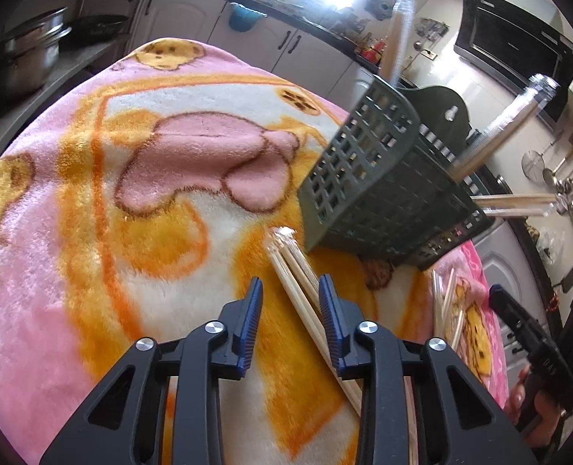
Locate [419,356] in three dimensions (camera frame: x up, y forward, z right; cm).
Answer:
(-4.6, 6.6, 4.9)

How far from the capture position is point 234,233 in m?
0.148

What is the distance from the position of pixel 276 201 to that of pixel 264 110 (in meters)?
0.165

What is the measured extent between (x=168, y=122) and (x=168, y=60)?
20.3 centimetres

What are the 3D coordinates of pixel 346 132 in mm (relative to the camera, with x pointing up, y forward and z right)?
(73, 155, 44)

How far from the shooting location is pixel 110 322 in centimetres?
8.2

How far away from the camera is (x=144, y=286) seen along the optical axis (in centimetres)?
10.1

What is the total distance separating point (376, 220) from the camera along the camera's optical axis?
0.507 ft

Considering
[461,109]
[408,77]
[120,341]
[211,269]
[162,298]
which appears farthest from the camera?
[408,77]

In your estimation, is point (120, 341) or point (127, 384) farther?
point (120, 341)

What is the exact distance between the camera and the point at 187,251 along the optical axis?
12.5 centimetres

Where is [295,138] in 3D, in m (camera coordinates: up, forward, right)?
(0.103, 0.242, 0.010)

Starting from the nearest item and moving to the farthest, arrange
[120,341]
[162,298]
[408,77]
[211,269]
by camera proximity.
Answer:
[120,341] < [162,298] < [211,269] < [408,77]

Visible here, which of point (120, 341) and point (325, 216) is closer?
point (120, 341)

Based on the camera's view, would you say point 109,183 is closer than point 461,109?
Yes

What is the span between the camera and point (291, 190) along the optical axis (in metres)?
0.204

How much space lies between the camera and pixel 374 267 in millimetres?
198

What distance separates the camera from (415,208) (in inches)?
5.79

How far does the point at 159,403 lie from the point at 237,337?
39 mm

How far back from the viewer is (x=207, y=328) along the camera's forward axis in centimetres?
7.7

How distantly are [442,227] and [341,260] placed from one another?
0.100 m

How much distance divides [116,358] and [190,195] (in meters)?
0.111

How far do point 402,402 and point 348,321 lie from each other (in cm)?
4.3
